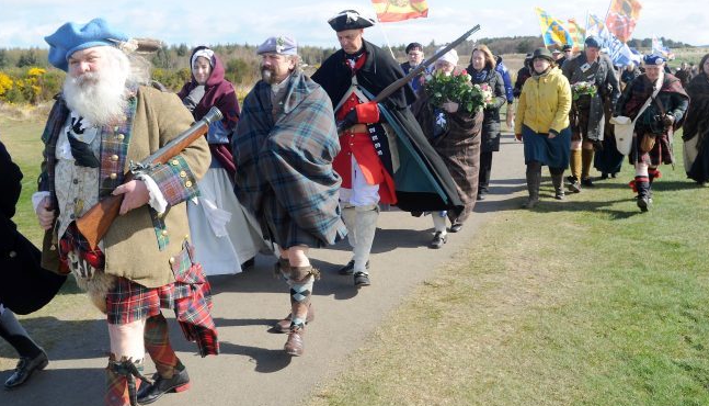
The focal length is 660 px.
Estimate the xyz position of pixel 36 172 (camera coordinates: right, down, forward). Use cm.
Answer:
(-615, -58, 1262)

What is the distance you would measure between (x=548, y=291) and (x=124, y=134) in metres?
3.74

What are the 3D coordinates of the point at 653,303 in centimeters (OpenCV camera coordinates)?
(231, 78, 519)

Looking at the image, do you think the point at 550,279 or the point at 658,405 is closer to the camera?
the point at 658,405

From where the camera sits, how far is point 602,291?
5.49 m

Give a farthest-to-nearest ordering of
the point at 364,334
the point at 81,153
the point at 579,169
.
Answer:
the point at 579,169 → the point at 364,334 → the point at 81,153

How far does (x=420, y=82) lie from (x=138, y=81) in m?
6.10

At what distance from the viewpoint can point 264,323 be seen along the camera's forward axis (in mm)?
5058

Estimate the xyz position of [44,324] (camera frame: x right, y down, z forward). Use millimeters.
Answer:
(-2412, 941, 5070)

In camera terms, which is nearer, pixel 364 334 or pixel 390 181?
pixel 364 334

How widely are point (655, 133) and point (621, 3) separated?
7874 mm

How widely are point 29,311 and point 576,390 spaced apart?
10.4ft

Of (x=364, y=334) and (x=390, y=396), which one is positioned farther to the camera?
(x=364, y=334)

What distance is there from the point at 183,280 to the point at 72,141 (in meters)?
0.90

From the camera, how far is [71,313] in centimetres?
530

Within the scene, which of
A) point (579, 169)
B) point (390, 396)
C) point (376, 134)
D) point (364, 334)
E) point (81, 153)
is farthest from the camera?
point (579, 169)

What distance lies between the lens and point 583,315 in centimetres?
497

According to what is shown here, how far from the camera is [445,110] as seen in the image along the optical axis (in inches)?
291

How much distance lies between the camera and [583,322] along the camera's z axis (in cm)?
485

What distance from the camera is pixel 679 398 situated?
3746mm

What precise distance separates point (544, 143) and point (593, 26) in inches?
373

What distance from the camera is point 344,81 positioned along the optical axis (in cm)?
561

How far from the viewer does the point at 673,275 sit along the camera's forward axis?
5856 mm
